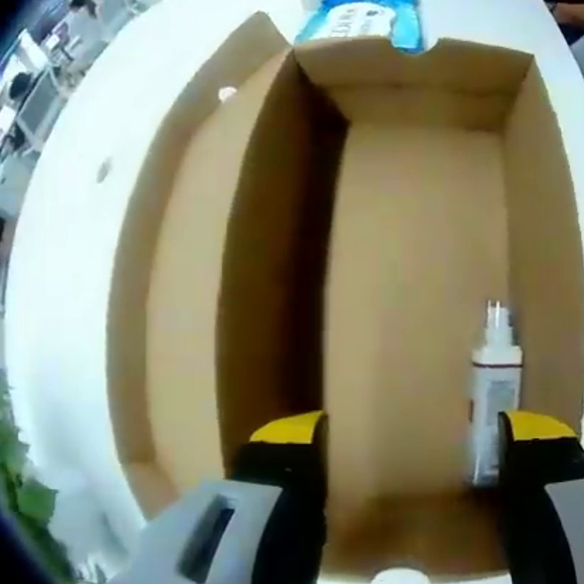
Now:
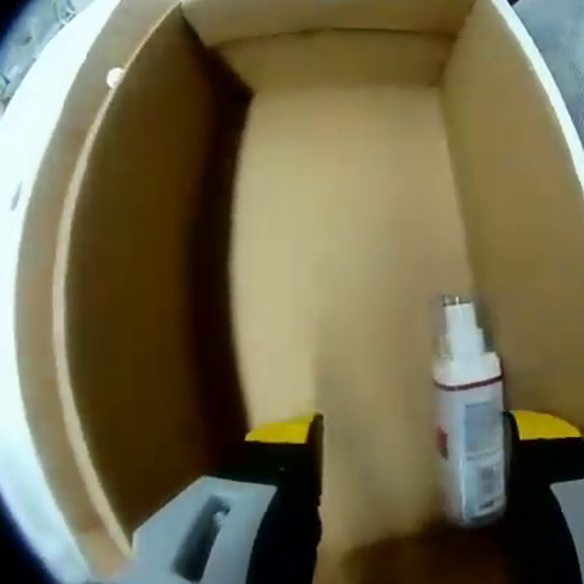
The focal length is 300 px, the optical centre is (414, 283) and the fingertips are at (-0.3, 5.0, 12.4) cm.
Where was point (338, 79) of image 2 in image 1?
[420, 120]
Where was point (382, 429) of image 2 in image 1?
[425, 393]
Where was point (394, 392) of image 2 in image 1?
[439, 366]
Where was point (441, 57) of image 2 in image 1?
[503, 109]
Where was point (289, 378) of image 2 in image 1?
[360, 348]
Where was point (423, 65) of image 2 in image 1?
[488, 116]
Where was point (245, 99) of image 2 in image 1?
[343, 127]
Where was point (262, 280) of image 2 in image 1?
[351, 274]
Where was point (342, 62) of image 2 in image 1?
[424, 108]
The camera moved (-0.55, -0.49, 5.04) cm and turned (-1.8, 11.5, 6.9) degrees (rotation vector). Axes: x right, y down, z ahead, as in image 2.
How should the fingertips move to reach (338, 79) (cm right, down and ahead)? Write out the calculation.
Match in image 1: (420, 120)
Lens distortion: too large to triangulate
Depth: about 15.2 cm
Right of the camera: about -4.8 cm
Down from the camera: about -12.8 cm
Offset = (right, down, depth) - fingertips = (-4.8, -12.8, 15.2) - (-0.3, 5.0, 12.4) = (-4.5, -17.8, 2.8) cm
Is that point where the fingertips would close? no
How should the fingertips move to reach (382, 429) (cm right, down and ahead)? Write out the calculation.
Match in image 1: (425, 393)
Lens distortion: too large to triangulate
Depth: about 13.5 cm
Right of the camera: about -1.6 cm
Down from the camera: about 7.2 cm
Offset = (right, down, depth) - fingertips = (-1.6, 7.2, 13.5) - (-0.3, 5.0, 12.4) = (-1.3, 2.2, 1.1) cm
Is that point where the fingertips would close? no
